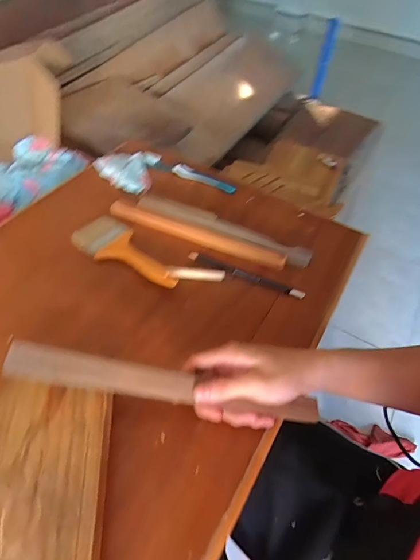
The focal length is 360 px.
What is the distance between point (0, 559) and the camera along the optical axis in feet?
0.927

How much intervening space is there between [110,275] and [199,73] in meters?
0.981

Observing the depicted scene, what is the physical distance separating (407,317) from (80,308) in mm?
1291

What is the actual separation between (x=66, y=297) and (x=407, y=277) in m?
1.387

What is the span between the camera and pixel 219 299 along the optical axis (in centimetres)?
50.5

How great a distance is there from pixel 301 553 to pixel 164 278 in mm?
358

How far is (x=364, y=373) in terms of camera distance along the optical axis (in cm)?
38.5

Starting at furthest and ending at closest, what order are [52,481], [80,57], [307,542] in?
[80,57] → [307,542] → [52,481]

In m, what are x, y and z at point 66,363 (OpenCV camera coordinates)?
(-0.136, 0.079, 0.343)

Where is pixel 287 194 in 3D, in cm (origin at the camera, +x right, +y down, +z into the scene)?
(22.2, -24.5, 103.6)

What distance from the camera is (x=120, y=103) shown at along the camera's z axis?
1196mm

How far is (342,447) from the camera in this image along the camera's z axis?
498mm

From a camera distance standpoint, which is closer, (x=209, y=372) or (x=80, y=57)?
(x=209, y=372)

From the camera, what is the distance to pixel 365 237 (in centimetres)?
60.5

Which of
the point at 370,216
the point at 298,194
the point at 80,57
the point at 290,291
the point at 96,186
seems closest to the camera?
the point at 290,291

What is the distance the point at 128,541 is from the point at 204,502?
75 millimetres

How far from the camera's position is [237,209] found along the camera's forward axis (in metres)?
0.631

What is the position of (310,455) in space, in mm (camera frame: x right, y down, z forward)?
(128, 225, 464)

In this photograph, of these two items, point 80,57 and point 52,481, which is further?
point 80,57

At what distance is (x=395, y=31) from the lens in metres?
1.777

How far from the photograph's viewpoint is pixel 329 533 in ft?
1.340

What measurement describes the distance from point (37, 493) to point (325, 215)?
0.928 m

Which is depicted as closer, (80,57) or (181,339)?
(181,339)
